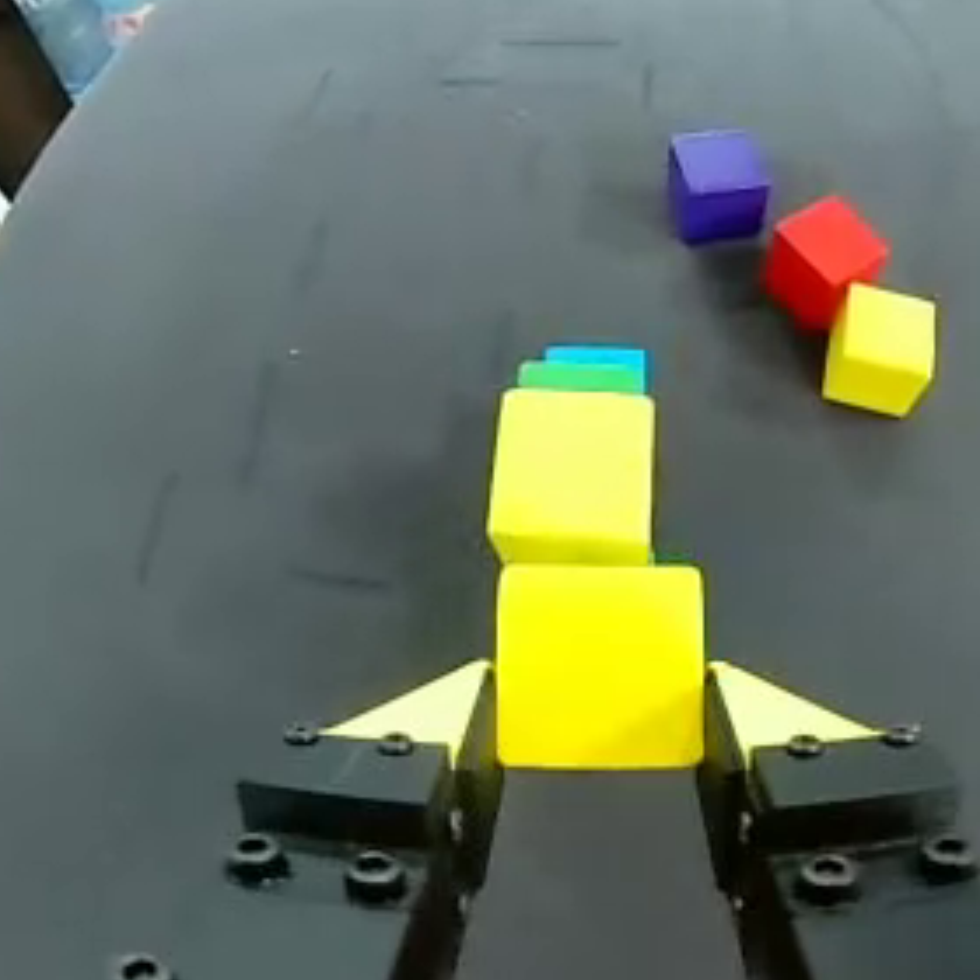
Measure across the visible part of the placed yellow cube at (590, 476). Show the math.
True size: about 3.1 cm
Opposite edges: (491, 476), (652, 476)
Apparent size = 652 - 491 = 161 px
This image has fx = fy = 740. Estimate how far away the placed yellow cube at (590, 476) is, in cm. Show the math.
Distance from the camera = focal length * true size / apparent size = 740 * 3.1 / 161 = 14.2 cm
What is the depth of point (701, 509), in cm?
22.9
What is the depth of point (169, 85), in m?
0.34
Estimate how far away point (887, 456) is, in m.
0.23
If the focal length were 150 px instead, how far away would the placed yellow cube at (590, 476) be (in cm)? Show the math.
Distance from the camera = focal length * true size / apparent size = 150 * 3.1 / 161 = 2.9 cm
